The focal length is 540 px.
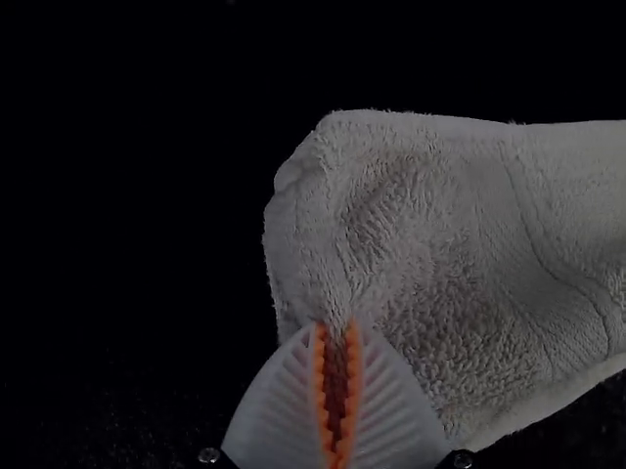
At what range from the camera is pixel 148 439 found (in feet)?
0.501

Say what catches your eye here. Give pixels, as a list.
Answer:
- towel (421, 254)

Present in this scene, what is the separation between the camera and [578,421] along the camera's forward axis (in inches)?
6.62
